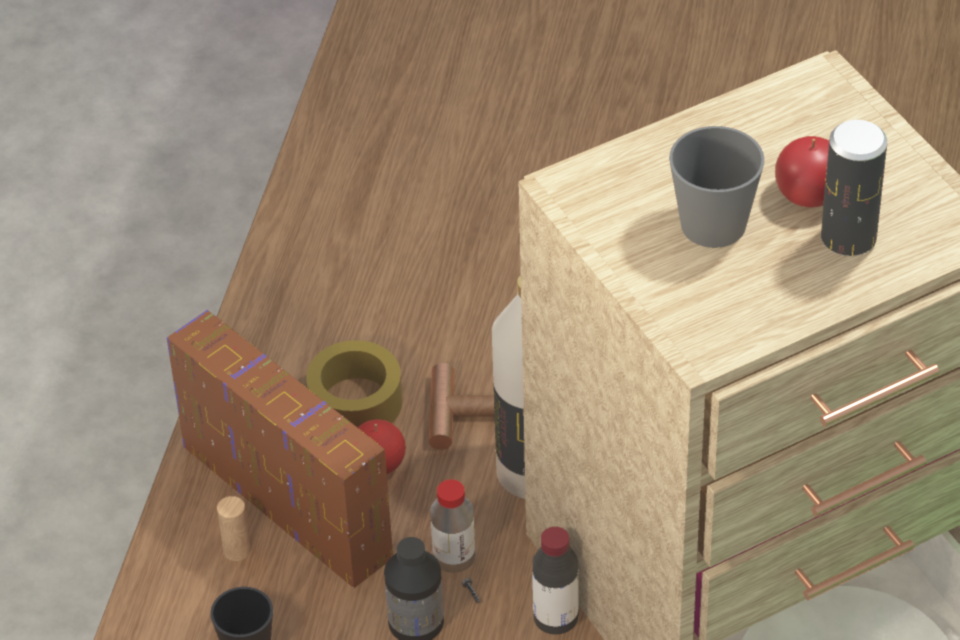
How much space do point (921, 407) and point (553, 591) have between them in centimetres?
47.3

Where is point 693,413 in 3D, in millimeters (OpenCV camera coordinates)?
(196, 86, 2588)

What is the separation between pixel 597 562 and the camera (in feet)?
9.75

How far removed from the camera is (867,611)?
3028mm

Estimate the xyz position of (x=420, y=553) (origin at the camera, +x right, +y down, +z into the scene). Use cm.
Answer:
(-6.3, 24.6, 297.3)

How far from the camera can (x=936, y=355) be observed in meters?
2.71

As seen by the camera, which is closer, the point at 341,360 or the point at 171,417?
the point at 341,360

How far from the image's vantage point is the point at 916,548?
10.059 feet

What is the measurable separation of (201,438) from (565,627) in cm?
47.6

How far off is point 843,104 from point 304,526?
30.36 inches

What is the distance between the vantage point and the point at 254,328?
3375mm

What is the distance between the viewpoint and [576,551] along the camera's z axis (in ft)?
9.91

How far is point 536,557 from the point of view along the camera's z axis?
2994 mm

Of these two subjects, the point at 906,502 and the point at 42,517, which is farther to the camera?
the point at 42,517

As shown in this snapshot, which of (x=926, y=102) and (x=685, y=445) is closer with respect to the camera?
(x=685, y=445)

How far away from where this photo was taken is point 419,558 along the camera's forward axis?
2.97 meters

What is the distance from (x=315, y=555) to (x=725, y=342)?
2.348ft
